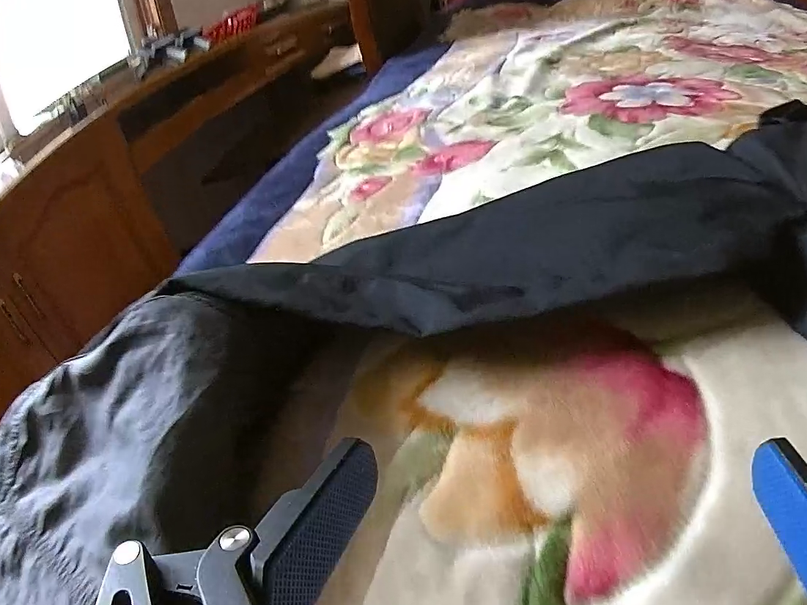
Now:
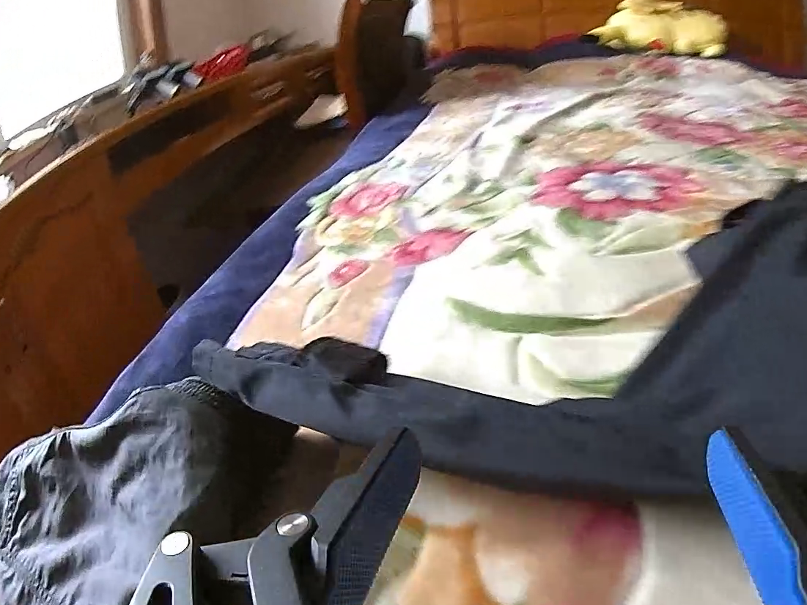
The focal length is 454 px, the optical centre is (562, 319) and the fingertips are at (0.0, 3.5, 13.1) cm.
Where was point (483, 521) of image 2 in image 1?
[522, 415]
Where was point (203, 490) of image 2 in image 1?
[200, 395]
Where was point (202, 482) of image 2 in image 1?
[200, 386]
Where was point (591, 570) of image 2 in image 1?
[651, 468]
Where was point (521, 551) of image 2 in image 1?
[567, 447]
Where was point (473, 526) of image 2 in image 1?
[509, 421]
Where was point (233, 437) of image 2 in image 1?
[236, 338]
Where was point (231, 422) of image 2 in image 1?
[235, 324]
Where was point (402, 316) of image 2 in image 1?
[429, 218]
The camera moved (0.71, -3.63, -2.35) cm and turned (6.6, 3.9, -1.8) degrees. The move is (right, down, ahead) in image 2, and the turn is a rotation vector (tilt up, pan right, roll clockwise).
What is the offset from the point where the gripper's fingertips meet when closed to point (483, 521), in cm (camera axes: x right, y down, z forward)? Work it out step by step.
Match in image 1: (522, 415)
Lens distortion: too large to triangulate
Estimated depth ≈ 19.6 cm
Right of the camera ≈ -3.7 cm
Down from the camera ≈ 9.5 cm
From the fingertips = (right, down, depth) - fingertips = (-3.7, 9.5, 19.6) - (0.0, 3.5, 13.1) = (-3.7, 6.0, 6.5) cm
Between the fingers? no
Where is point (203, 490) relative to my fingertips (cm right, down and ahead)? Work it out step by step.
Match in image 1: (200, 395)
Lens distortion: too large to triangulate
Estimated depth ≈ 14.3 cm
Right of the camera ≈ -16.0 cm
Down from the camera ≈ 7.6 cm
From the fingertips = (right, down, depth) - fingertips = (-16.0, 7.6, 14.3) - (0.0, 3.5, 13.1) = (-16.0, 4.1, 1.2) cm
Between the fingers? no
